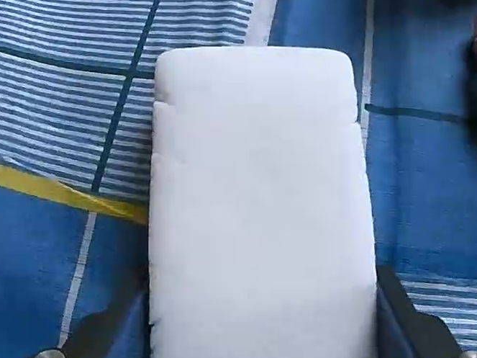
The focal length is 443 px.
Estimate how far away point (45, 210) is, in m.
0.128
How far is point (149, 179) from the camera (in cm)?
13.1
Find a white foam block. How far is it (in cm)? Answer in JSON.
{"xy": [261, 223], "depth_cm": 10.5}
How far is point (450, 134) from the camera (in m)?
0.130
